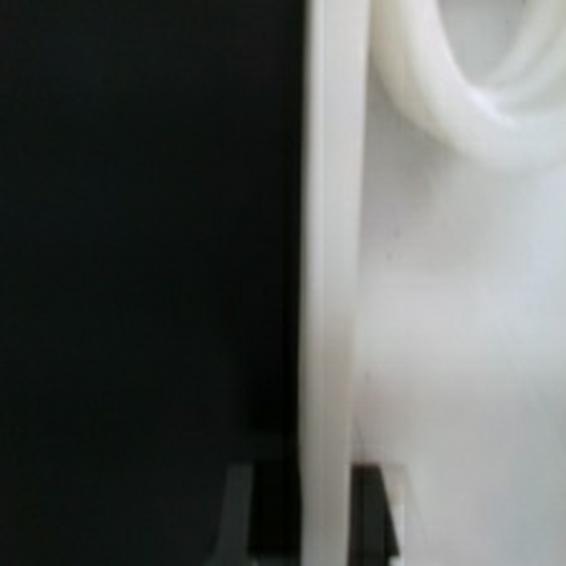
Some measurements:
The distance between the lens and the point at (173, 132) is 7 cm.
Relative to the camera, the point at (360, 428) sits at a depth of 9 cm.
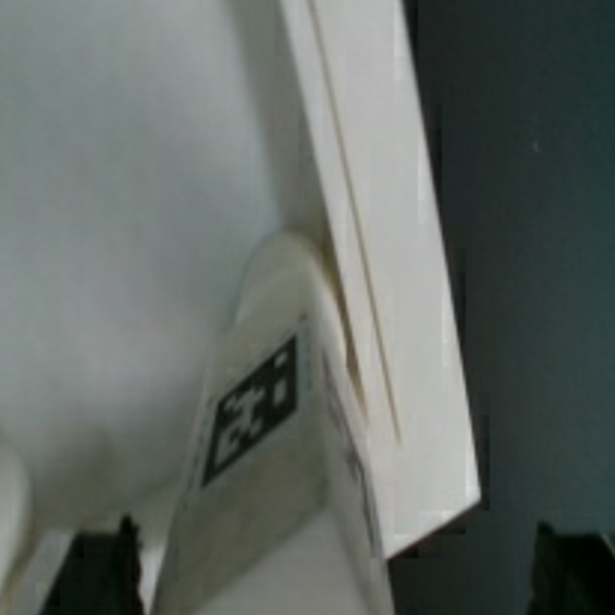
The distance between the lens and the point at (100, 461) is 17 cm.
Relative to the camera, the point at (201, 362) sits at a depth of 16 cm.
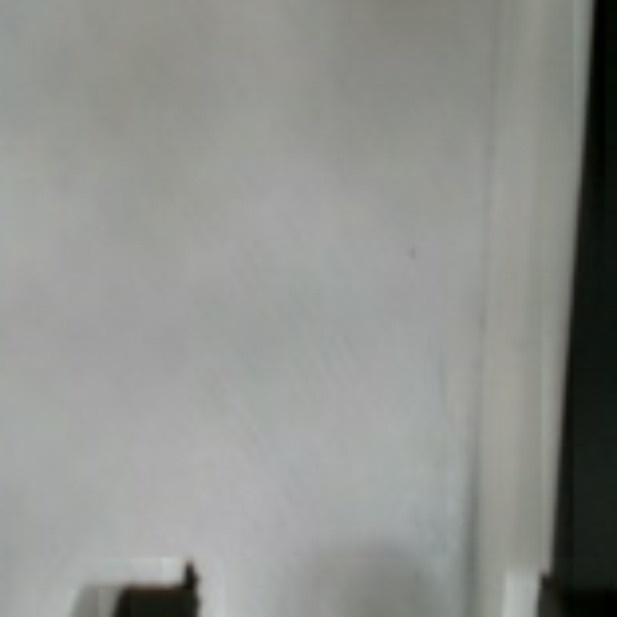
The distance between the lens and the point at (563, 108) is 11 cm.
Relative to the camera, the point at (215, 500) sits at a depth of 13 cm.
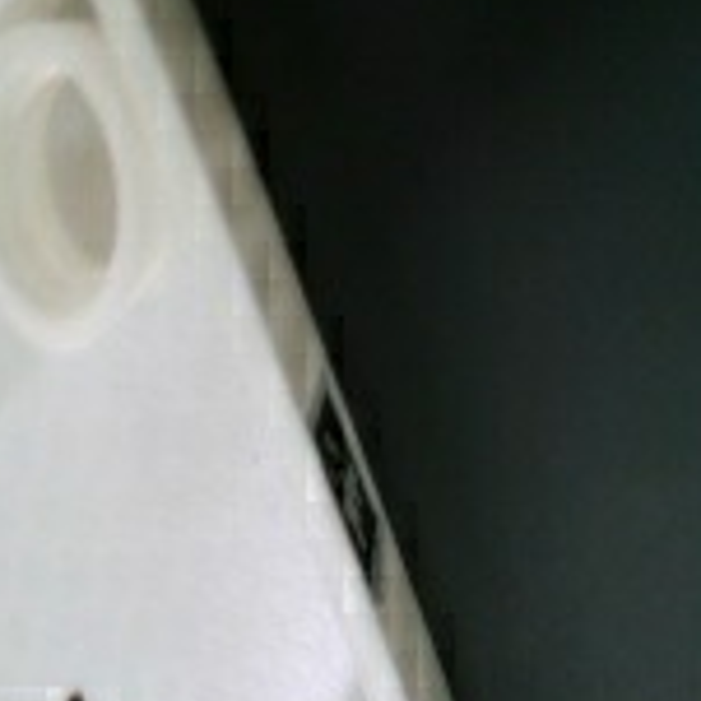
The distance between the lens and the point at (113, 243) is 15 cm.
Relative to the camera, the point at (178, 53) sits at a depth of 13 cm.
